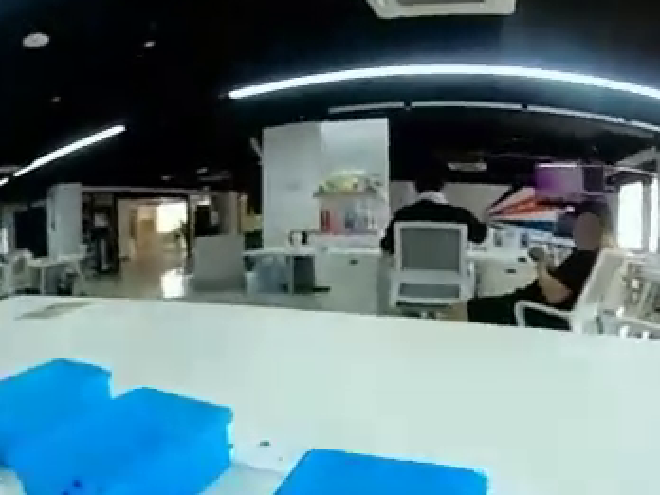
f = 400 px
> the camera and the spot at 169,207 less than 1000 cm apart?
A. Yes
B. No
A
